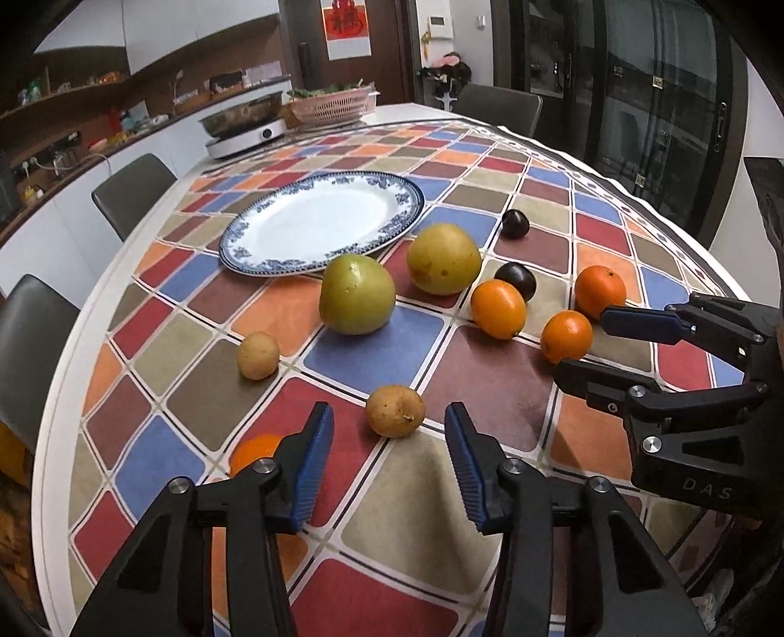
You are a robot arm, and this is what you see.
The small tan round fruit at [395, 410] — how wide is it in reality? Report lengths in cm. Digits only. 2.8
From the camera, how far is the checked multicolour tablecloth at [490, 373]? Report lengths in cm. Digits only. 16.2
Which one is more distant from the lens: the small tan round fruit at [395, 410] or the white blue-rimmed plate at [321, 223]? white blue-rimmed plate
